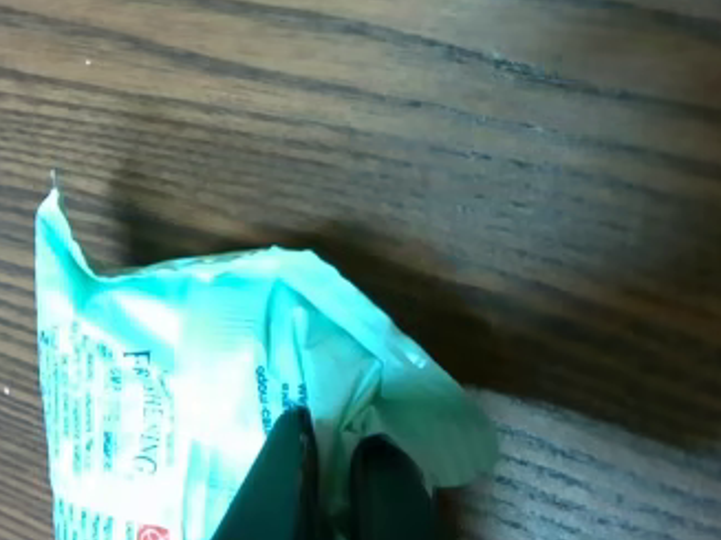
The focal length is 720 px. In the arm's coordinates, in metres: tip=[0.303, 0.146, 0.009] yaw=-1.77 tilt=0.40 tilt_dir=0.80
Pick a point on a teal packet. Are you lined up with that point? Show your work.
Teal packet: at (197, 344)
Where the gripper would land: (386, 386)
Error right in the picture ≈ -0.027 m
Error up in the picture ≈ 0.008 m
Picture right, in the arm's axes = (cos(yaw), sin(yaw)) = (cos(-1.77), sin(-1.77)) = (-0.198, -0.980)
Picture up, in the arm's axes = (-sin(yaw), cos(yaw)) = (0.980, -0.198)
Move = error right × picture right + error up × picture up = -0.027 × (-0.198, -0.980) + 0.008 × (0.980, -0.198) = (0.013, 0.025) m
New position = tip + move = (0.303, 0.146) + (0.013, 0.025) = (0.316, 0.171) m
Distance to move = √(0.013² + 0.025²) = 0.028 m
Lined up (within 0.02 m)? 0.028 ≥ 0.02, so no
